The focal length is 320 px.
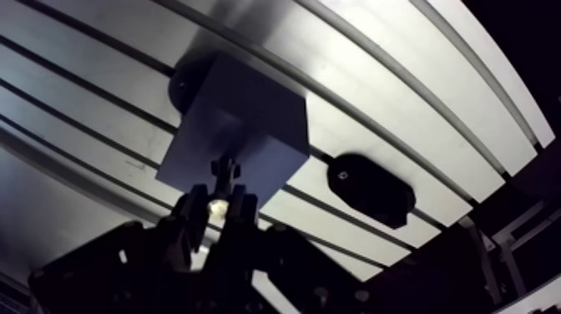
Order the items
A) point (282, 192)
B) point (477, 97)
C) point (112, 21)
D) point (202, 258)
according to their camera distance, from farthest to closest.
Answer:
1. point (202, 258)
2. point (282, 192)
3. point (477, 97)
4. point (112, 21)

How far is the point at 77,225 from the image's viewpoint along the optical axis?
0.352m

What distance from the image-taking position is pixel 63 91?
0.239 metres

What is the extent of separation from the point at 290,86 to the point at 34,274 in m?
0.203

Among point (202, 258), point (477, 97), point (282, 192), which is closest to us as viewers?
point (477, 97)

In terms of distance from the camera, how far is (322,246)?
369 millimetres

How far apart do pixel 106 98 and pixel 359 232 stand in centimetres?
29.4

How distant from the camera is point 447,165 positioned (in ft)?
0.911

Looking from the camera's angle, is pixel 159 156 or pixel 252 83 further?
pixel 159 156

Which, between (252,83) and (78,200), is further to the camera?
(78,200)

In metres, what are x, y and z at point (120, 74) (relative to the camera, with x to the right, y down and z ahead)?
(-0.127, -0.074, 0.230)

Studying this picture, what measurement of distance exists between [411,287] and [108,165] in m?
2.527

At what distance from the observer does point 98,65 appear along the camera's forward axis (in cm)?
22.4

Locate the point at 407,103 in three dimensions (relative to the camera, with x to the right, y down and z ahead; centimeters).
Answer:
(10.5, -5.0, 23.9)

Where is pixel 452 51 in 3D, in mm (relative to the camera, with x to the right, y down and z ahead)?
(133, -87, 205)

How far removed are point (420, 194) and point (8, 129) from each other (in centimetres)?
46.1

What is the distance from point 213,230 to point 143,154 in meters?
0.123

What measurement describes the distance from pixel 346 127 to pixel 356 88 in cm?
3.6

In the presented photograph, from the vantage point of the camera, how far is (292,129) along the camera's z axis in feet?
0.652

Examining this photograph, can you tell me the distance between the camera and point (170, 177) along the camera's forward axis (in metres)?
0.204

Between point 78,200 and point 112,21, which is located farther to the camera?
point 78,200

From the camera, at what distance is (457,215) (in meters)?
0.325

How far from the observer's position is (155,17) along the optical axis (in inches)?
7.85
